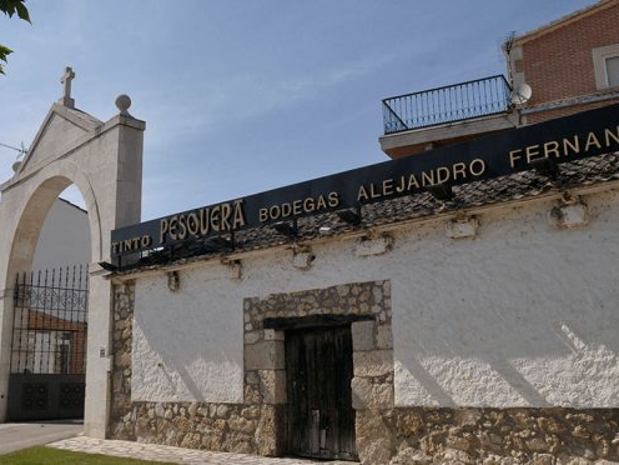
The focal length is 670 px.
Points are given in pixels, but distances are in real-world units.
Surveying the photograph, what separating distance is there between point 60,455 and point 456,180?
670 cm

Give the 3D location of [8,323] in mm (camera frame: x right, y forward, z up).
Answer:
(-7010, 15357, -2105)

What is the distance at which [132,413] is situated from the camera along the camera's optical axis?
11255 mm

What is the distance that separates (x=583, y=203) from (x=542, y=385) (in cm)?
192

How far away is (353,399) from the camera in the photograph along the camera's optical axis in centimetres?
842

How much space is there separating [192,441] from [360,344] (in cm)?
341

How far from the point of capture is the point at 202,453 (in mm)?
9574

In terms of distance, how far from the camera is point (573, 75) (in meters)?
16.2

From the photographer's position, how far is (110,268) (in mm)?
11782

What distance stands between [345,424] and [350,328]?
124cm

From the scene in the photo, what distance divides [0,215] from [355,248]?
38.1 feet

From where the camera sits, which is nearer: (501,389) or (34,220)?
(501,389)

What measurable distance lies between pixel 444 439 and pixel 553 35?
12.2 metres

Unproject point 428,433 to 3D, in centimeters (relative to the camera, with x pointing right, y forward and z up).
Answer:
(136, 772, -229)

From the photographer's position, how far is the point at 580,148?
7.06 metres

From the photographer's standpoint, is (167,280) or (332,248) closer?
(332,248)

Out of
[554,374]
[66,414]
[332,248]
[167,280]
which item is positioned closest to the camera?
[554,374]

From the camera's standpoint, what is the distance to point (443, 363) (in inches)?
305

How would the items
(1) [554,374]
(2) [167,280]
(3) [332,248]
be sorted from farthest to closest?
(2) [167,280] → (3) [332,248] → (1) [554,374]

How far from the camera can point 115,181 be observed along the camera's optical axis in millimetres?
12443

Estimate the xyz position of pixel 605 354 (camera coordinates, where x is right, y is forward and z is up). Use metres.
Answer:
(2.90, 6.68, -1.19)

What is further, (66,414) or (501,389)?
(66,414)

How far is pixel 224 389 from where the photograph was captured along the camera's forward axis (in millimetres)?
9835
